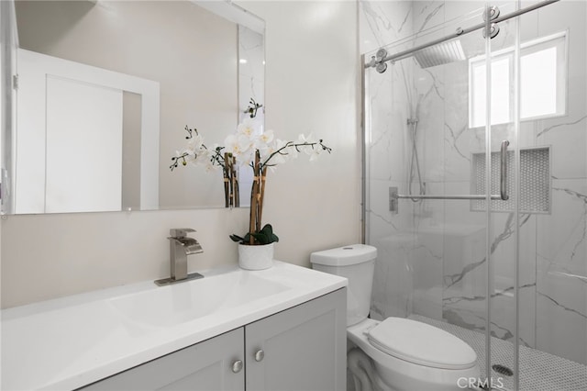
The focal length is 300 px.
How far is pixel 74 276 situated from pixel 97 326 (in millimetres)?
194

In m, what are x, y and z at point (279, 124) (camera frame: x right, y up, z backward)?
(-0.06, 0.32, -1.37)

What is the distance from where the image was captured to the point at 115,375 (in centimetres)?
51

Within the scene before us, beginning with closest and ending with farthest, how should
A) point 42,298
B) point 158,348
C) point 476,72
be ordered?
point 158,348
point 42,298
point 476,72

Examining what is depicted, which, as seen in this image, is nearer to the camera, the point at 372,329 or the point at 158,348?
the point at 158,348

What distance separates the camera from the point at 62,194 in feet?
2.69

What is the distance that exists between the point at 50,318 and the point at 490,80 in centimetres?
203

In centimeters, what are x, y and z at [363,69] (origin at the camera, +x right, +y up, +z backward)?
(45, 81, -193)

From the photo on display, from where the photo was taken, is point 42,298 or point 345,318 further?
point 345,318

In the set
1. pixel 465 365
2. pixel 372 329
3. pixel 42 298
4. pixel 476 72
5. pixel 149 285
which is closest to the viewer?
pixel 42 298

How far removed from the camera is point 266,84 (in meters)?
1.32

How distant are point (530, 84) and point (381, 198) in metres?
0.99

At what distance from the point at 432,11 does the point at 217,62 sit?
2086mm

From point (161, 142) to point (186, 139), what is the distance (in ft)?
0.29

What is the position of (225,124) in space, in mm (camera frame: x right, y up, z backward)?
(-269, 279, -1184)

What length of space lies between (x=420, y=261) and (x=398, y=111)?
100cm

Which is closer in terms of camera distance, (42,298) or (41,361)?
(41,361)

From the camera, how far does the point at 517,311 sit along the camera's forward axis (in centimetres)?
154

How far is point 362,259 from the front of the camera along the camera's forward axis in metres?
1.51

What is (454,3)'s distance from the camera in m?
2.31

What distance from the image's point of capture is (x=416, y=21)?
249 cm

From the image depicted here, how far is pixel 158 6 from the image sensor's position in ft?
3.37

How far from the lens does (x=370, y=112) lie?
1923mm
